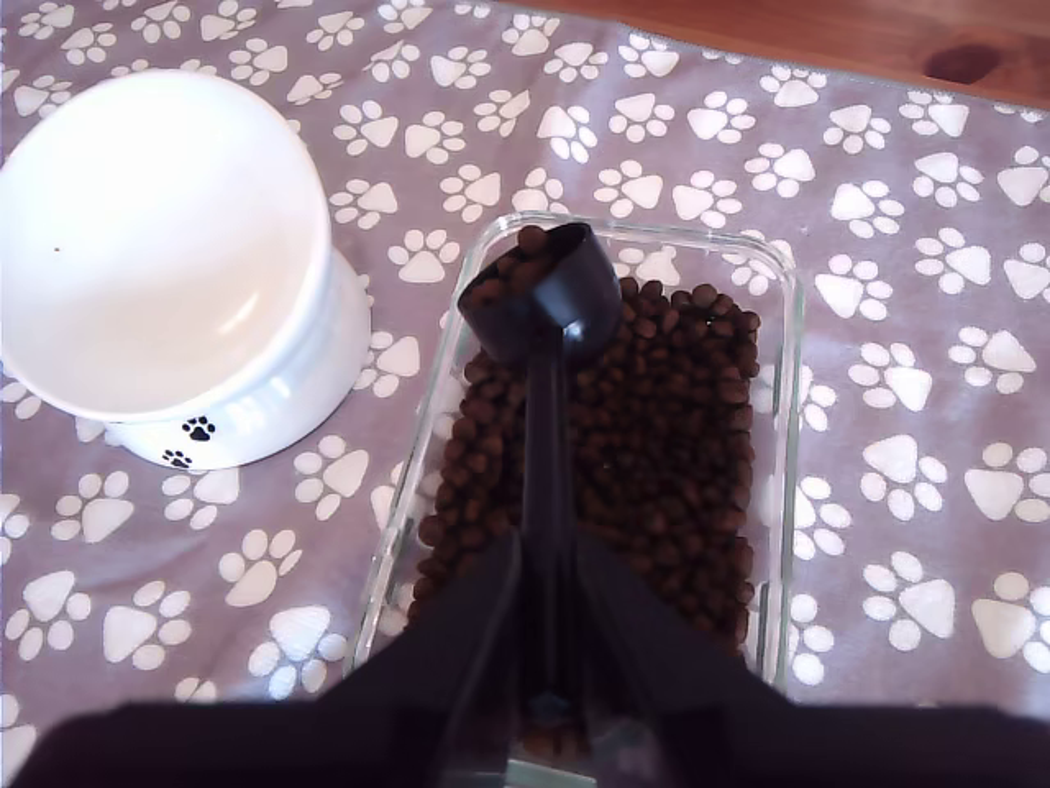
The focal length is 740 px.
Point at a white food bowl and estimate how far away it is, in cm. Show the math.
Position in the image: (184, 307)
Edges: (185, 73), (185, 467)
Size in pixels = 467 - 73 = 394 px
Actual size ≈ 14.7 cm
Depth = focal length * actual size / size in pixels = 740 * 14.7 / 394 = 27.6 cm
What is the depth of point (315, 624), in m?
0.264
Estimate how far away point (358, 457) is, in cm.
29.8
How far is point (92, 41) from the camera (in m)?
0.421
